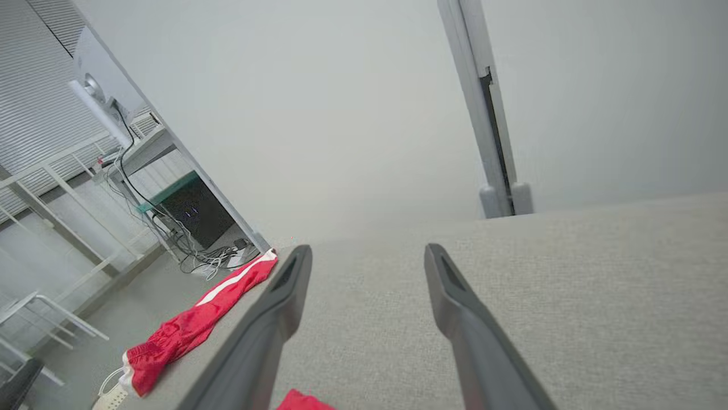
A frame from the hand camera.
Operator: The point at 392,226 — depth in cm? Just the number.
Robot: 86.9
Operator: Depth reading at the point at 492,220 in cm? Just the number.
Robot: 40.3
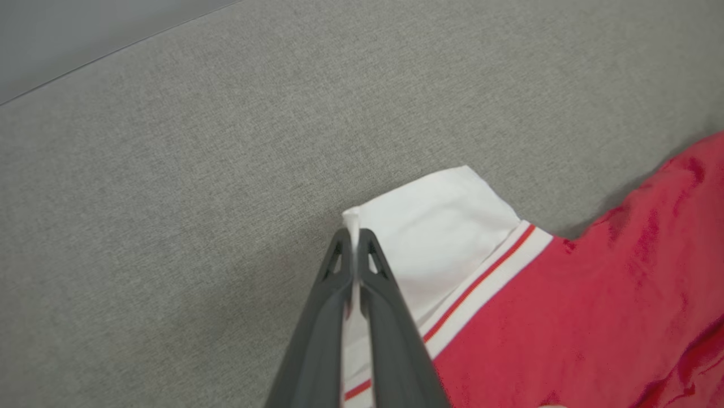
Operator: The point at 594,67 — depth in cm? Just the number.
Robot: 22.7
Operator: Depth reading at the point at 173,94 in cm? Just the number.
Robot: 16.4
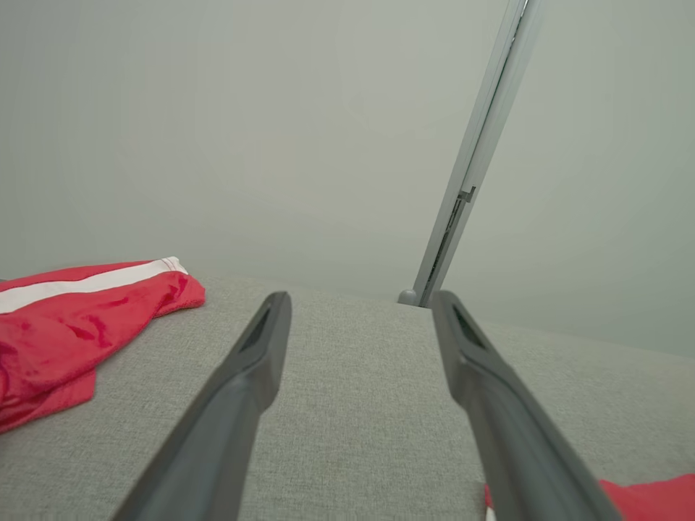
Operator: The point at 433,56 — depth in cm? Just the number.
Robot: 62.9
Operator: Depth reading at the point at 628,286 in cm? Just the number.
Robot: 81.1
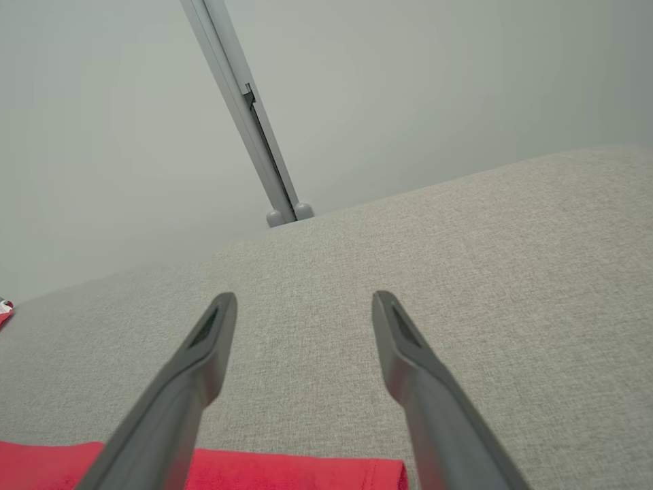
Operator: The point at 598,425 — depth in cm? Just the number.
Robot: 16.1
Operator: Depth reading at the point at 77,248 in cm? Just the number.
Robot: 82.4
